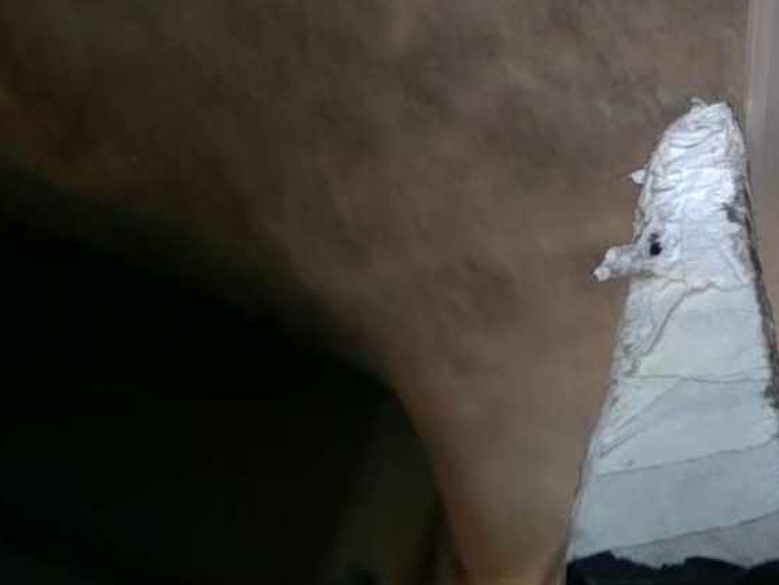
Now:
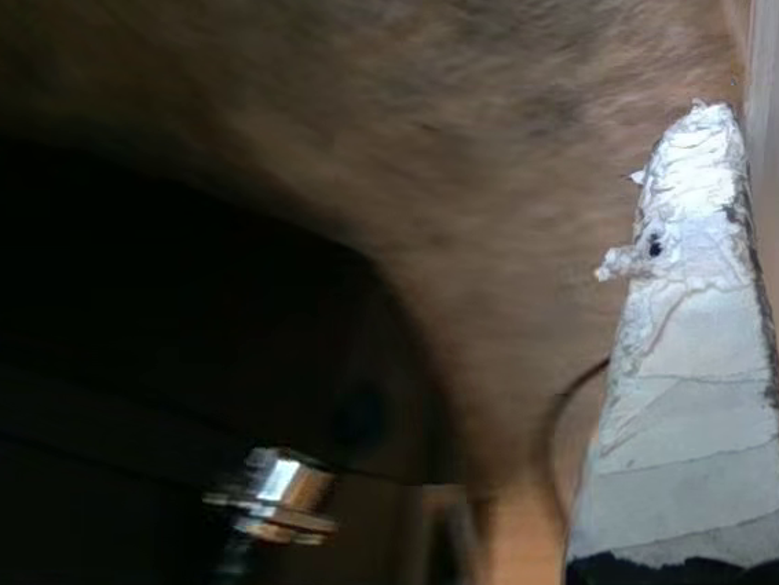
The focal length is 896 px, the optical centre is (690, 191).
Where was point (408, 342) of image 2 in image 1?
[415, 479]
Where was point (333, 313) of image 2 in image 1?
[341, 458]
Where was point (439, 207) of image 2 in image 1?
[470, 338]
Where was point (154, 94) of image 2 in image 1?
[191, 196]
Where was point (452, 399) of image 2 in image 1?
[452, 513]
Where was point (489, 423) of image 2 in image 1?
[486, 539]
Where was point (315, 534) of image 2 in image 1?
out of view
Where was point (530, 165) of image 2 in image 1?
[573, 313]
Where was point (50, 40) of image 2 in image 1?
[91, 132]
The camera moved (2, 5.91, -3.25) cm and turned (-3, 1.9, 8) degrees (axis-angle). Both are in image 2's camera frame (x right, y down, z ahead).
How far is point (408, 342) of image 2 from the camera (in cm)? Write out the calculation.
Match in image 1: (415, 479)
Lens distortion: small
Without the rotation = (415, 479) rotated by (3, -1.9, -8) degrees = (426, 468)
Shift in y = 468 - 342 = 126 px
Pixels from centre = 468 - 191 = 277 px
Depth = (focal length × move down - pixels from centre × move ahead) / shift = (896 × 5.91 - 277 × (-3.25)) / 126 = (5295.36 - (-900.25)) / 126 = 6195.61 / 126 = 49.2 cm
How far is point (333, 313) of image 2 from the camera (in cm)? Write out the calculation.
Match in image 1: (341, 458)
Lens distortion: small
Without the rotation = (341, 458) rotated by (3, -1.9, -8) degrees = (350, 458)
Shift in y = 458 - 313 = 145 px
Pixels from centre = 458 - 191 = 267 px
Depth = (focal length × move down - pixels from centre × move ahead) / shift = (896 × 5.91 - 267 × (-3.25)) / 145 = (5295.36 - (-867.75)) / 145 = 6163.11 / 145 = 42.5 cm
